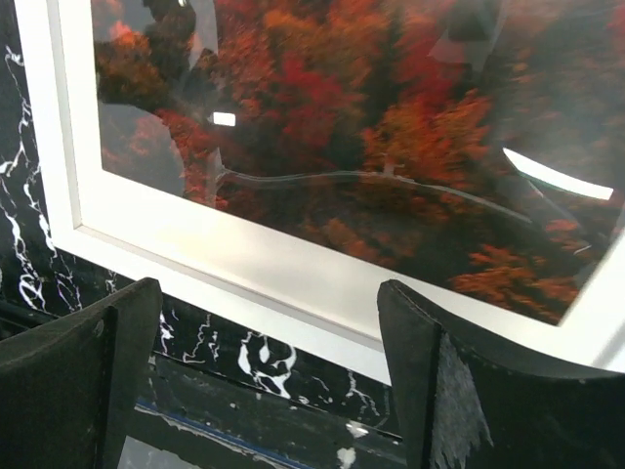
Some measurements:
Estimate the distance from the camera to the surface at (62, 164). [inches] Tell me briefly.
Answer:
Around 9.6 inches.
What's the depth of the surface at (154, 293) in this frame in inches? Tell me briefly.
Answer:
That's 5.7 inches.
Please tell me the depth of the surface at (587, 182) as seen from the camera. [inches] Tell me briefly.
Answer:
Somewhere near 6.6 inches.
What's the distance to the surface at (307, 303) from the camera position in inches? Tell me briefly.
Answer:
About 9.4 inches.
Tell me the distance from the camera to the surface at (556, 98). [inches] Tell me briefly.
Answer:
Somewhere near 6.3 inches.
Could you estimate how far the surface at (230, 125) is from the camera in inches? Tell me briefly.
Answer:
That's 8.1 inches.
